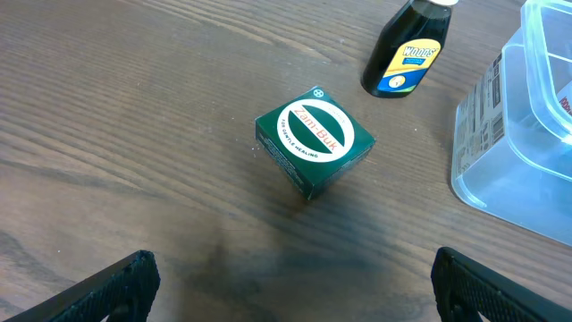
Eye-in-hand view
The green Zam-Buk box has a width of 6.5cm.
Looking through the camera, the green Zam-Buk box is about 20.4cm away.
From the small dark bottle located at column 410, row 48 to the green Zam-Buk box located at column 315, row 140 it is 10.8cm.
